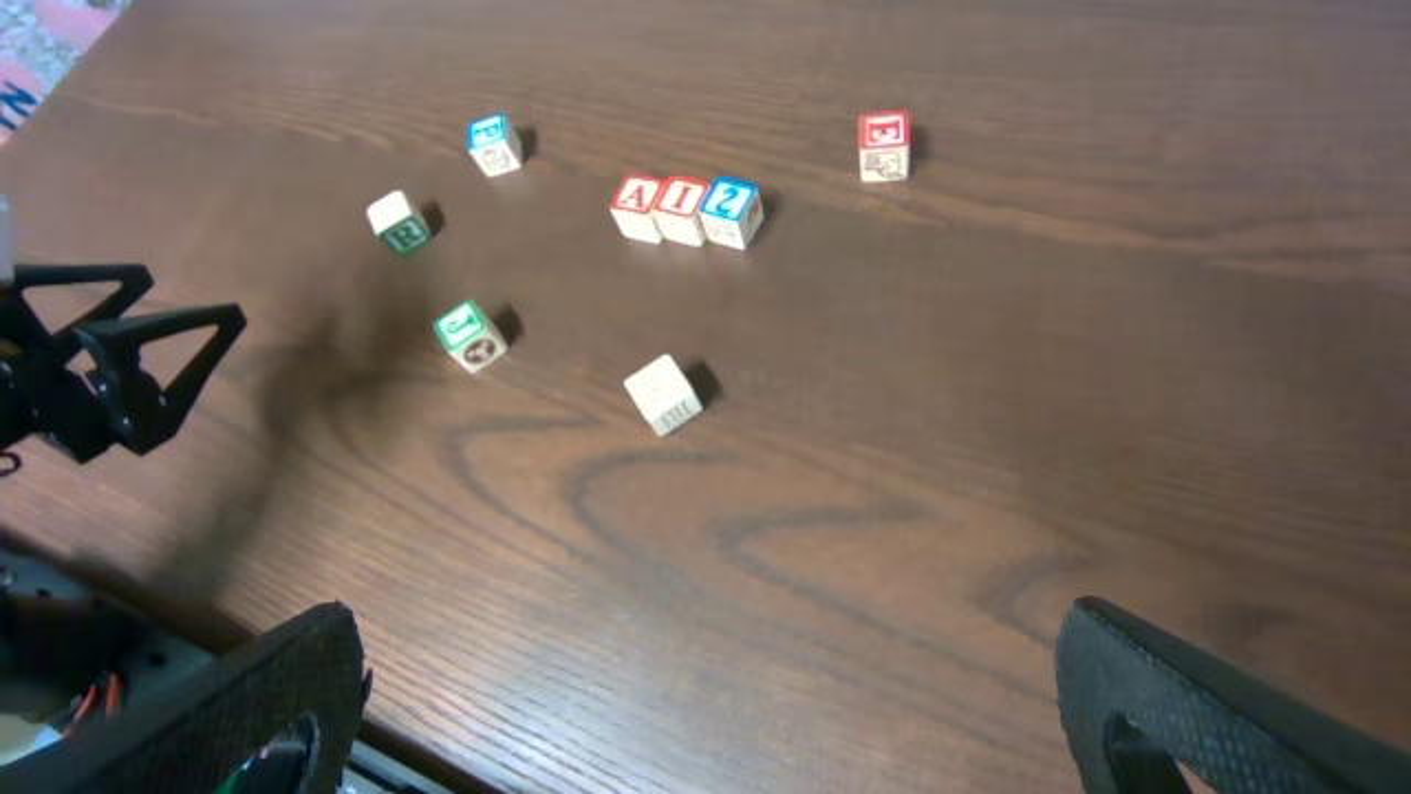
The breadth of the block at (658, 387) is about 3.1 cm.
Seen from the camera, the block at (658, 387) lies at a depth of 40.7 cm.
